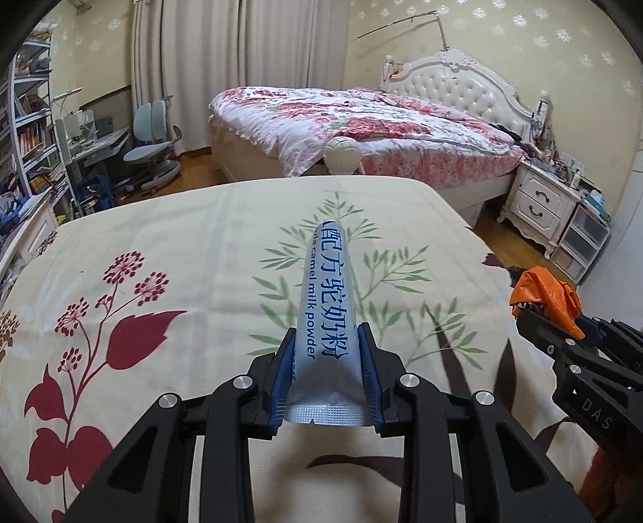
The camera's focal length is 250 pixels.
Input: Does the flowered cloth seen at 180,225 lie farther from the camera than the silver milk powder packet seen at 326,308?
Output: Yes
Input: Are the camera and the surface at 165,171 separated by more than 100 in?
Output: No
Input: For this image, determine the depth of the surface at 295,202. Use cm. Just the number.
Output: 32.2
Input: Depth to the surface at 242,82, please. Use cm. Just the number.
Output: 214.4
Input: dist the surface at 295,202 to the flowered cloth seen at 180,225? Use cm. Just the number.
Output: 15.2
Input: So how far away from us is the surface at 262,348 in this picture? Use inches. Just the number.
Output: 6.6
